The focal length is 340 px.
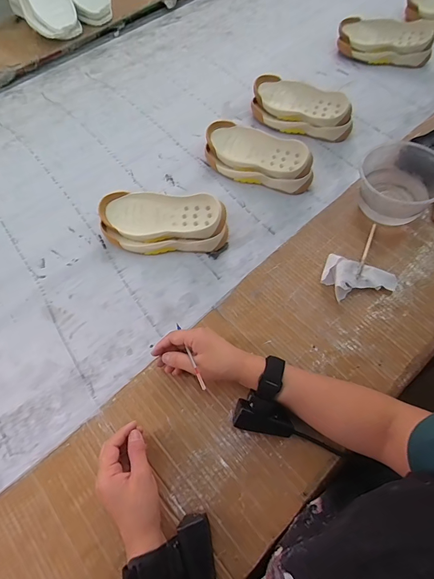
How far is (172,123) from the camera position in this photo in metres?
0.77

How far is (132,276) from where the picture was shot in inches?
22.92

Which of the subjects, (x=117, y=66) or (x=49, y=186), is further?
(x=117, y=66)

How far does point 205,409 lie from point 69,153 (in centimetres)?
61.5

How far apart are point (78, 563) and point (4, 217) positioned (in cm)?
58.9

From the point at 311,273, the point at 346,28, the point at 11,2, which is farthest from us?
the point at 11,2

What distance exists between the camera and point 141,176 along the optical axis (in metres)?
0.69

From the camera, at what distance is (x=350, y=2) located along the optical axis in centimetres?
90.2

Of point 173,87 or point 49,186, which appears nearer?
point 49,186

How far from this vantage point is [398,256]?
1.797ft

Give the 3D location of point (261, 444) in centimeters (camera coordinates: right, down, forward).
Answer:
(5.6, 19.7, 42.8)

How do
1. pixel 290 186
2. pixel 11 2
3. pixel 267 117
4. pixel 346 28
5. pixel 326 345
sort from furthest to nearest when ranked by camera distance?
pixel 11 2, pixel 346 28, pixel 267 117, pixel 290 186, pixel 326 345

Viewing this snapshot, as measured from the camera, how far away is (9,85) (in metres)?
0.85

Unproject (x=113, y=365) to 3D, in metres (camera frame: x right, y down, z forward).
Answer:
(-0.159, 0.117, 0.516)

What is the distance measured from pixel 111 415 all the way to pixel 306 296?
0.33 meters

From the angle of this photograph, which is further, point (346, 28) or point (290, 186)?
point (346, 28)

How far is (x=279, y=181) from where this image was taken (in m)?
0.65

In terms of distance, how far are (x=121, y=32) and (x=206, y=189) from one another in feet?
2.14

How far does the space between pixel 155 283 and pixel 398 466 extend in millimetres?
418

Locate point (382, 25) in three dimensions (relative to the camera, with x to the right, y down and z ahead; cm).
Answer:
(39.5, -63.2, 80.4)

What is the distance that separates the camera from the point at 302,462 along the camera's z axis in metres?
0.42

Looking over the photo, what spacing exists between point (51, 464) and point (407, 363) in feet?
1.61

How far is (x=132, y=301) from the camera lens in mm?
562
